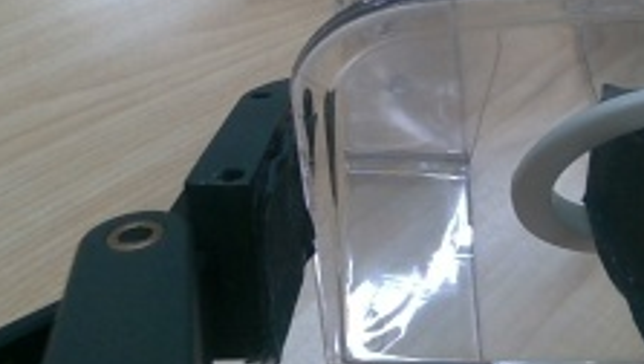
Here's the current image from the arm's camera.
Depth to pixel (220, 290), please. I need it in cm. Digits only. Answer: 8.6
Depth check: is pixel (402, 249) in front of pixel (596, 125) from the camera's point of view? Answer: Nope
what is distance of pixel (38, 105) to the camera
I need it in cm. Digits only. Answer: 25.3
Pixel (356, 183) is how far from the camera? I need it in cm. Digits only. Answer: 22.5
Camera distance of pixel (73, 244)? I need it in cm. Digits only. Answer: 22.0
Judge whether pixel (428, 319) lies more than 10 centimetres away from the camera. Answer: Yep
